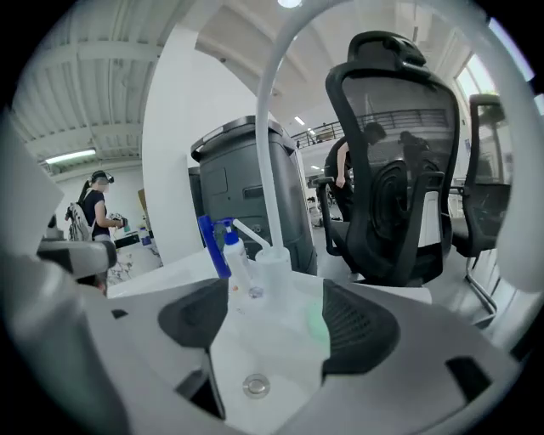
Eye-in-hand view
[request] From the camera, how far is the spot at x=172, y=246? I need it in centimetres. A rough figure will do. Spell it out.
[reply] fifty-nine centimetres
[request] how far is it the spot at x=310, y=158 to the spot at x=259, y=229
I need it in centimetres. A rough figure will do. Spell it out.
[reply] five hundred forty-six centimetres
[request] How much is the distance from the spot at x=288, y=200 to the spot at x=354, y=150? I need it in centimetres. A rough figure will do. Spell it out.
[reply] thirty-three centimetres
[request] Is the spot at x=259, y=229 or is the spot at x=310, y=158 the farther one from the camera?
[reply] the spot at x=310, y=158
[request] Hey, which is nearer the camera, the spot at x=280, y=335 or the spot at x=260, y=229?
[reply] the spot at x=280, y=335
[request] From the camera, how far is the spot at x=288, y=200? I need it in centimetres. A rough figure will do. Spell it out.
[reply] fifty-six centimetres
